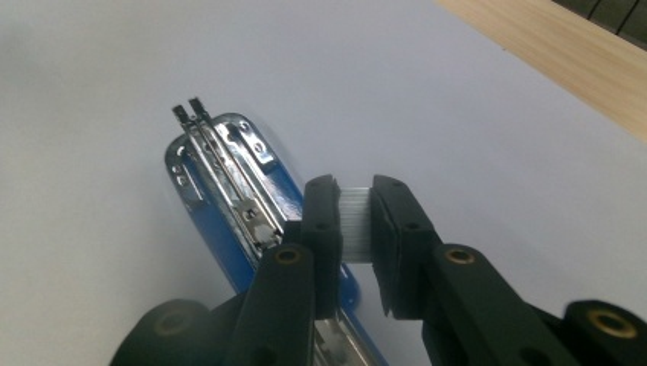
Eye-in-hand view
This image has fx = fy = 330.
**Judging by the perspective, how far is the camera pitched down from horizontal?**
62 degrees.

